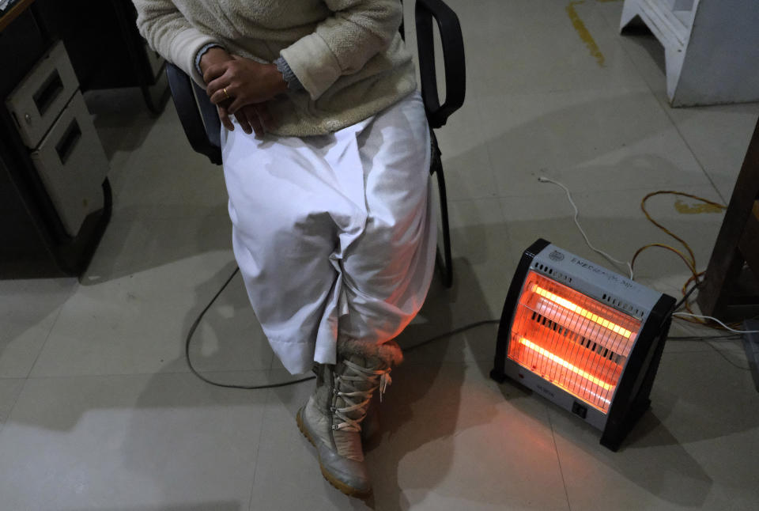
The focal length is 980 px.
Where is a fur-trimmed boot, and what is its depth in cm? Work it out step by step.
Location: (346, 410)
Opposite edges: (330, 483), (360, 341)
Size in the image = sqrt((360 - 330)^2 + (483 - 341)^2) = 145 px
True size: about 29.0 cm
Distance = focal length * true size / size in the image = 980 * 29.0 / 145 = 196.0 cm
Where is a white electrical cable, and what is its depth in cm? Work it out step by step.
Location: (580, 228)
Opposite edges: (542, 176), (630, 279)
Size in the image = sqrt((630 - 542)^2 + (279 - 176)^2) = 135 px
True size: about 37.8 cm
Distance = focal length * true size / size in the image = 980 * 37.8 / 135 = 274.4 cm
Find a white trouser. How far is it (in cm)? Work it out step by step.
Location: (333, 230)
Opposite edges: (297, 372), (359, 123)
Size in the image = sqrt((359 - 297)^2 + (372 - 123)^2) = 257 px
True size: about 48.6 cm
Distance = focal length * true size / size in the image = 980 * 48.6 / 257 = 185.3 cm
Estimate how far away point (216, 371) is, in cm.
225.1
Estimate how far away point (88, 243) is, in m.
2.605
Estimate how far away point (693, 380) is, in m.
2.143
